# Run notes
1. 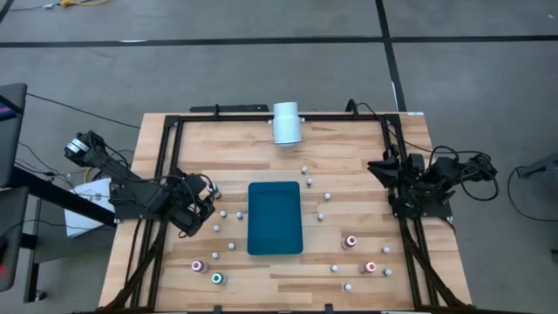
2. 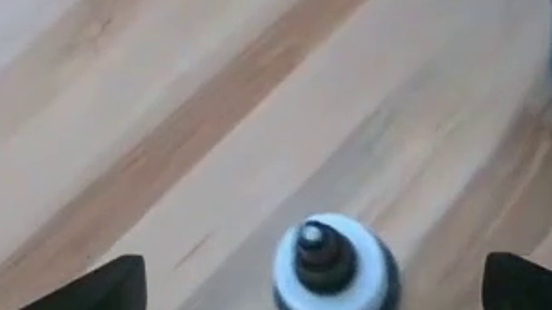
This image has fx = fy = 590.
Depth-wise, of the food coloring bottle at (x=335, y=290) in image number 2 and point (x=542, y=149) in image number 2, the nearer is the food coloring bottle at (x=335, y=290) in image number 2.
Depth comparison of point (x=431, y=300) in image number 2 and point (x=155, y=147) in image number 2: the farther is point (x=155, y=147) in image number 2.
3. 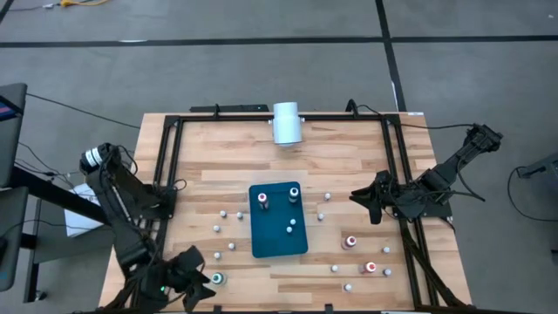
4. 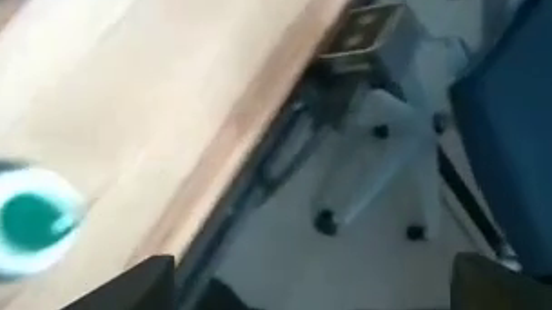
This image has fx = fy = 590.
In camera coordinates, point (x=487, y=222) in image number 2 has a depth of 24cm.
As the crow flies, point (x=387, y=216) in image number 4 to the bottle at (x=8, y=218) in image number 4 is 126cm.
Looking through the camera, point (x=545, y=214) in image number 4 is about 122cm away.
